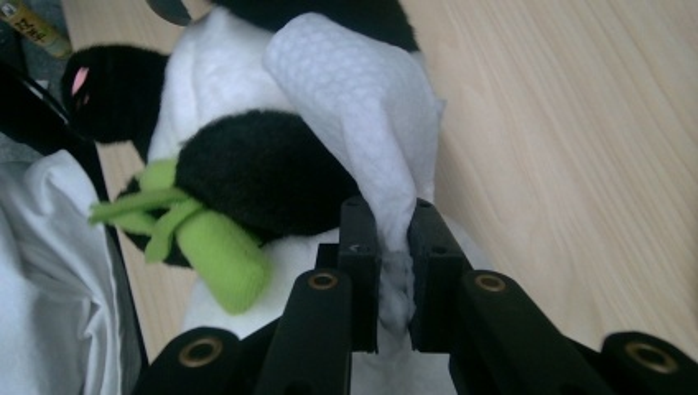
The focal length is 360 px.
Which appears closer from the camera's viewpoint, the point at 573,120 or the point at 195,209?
the point at 195,209

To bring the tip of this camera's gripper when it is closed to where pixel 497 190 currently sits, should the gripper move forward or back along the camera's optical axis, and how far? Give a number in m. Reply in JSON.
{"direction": "forward", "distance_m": 0.113}

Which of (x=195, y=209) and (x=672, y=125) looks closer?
(x=195, y=209)

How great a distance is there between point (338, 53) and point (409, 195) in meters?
0.04

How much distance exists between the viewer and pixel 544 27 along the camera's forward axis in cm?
24.9

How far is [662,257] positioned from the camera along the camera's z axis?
0.693ft

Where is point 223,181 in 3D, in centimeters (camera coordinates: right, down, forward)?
(-4.5, -0.6, 12.7)

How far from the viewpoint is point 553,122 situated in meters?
0.23

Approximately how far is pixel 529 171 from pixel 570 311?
0.284 feet

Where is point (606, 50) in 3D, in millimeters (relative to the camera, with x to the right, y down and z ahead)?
(176, -101, 243)

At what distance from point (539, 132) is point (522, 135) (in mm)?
11

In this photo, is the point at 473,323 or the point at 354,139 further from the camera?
the point at 354,139

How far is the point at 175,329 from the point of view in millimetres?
215

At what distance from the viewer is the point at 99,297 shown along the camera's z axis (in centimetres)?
29.2

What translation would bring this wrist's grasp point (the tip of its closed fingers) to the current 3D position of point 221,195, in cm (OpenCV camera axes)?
(-5.4, -0.7, 1.6)

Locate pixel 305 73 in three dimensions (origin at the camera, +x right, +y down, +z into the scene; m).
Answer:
(-0.011, -0.032, 0.092)

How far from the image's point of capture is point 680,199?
21.8cm

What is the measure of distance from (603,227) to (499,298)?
0.20m

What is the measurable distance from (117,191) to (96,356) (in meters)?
0.14

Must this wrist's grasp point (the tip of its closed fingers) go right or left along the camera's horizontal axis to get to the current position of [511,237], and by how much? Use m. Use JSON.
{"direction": "right", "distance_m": 0.090}

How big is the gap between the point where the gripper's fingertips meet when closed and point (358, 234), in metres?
0.03

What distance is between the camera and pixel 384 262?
3.57 inches

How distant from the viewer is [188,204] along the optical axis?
0.13 m

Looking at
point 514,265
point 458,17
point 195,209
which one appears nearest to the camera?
point 195,209

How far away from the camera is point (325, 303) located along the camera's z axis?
6.3 centimetres

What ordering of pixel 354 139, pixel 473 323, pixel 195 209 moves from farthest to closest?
pixel 195 209 > pixel 354 139 > pixel 473 323

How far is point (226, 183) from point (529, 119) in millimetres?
200
